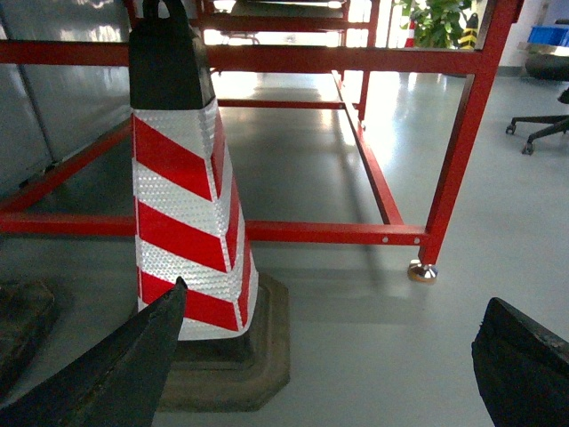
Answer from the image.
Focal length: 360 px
The picture puts point (148, 217) at a depth of five hundred fifty-two millimetres.
The picture puts point (143, 253) at a depth of five hundred eighty millimetres.
The picture puts point (180, 371) at a depth of six hundred sixty-nine millimetres.
The picture puts point (468, 65) at a depth of six hundred sixty-three millimetres.
The picture puts point (187, 153) at a depth of five hundred thirteen millimetres.
The picture puts point (270, 360) at a depth of seven hundred three millimetres.
